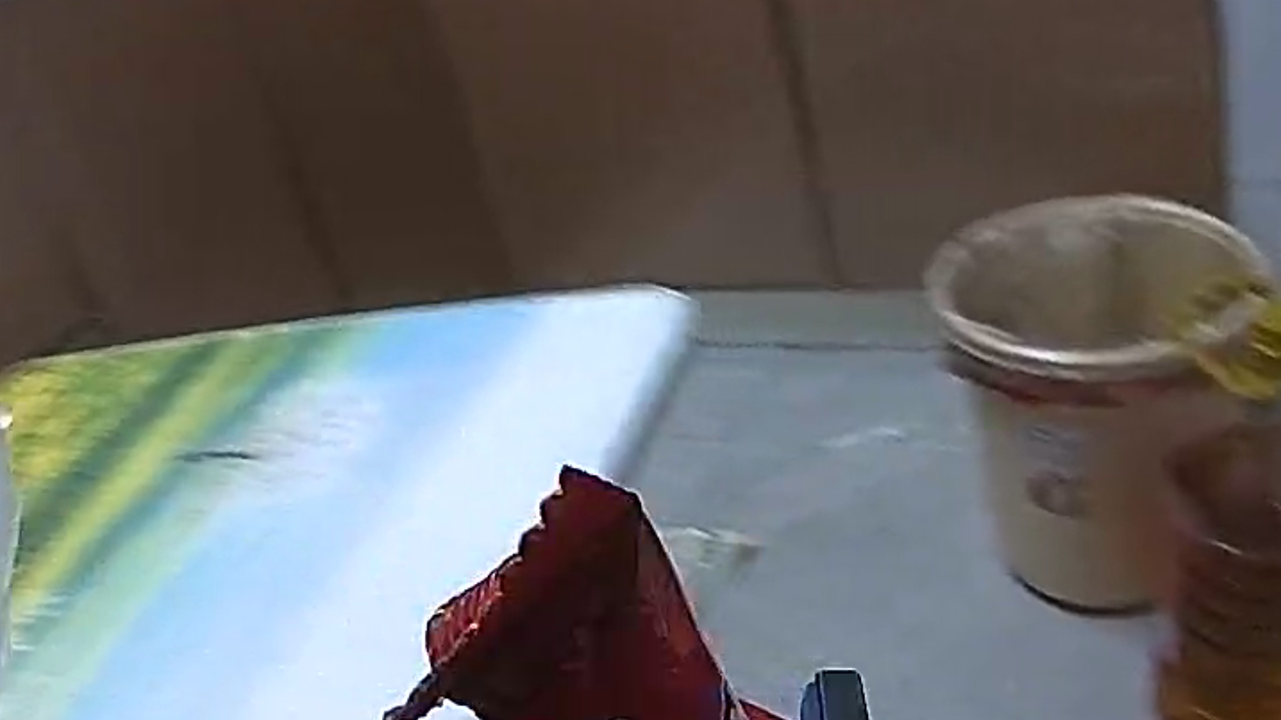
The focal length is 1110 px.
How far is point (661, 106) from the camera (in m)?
1.239
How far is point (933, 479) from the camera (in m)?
1.118
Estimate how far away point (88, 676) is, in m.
0.385
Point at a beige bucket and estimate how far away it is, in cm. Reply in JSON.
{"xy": [1060, 302], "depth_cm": 95.1}
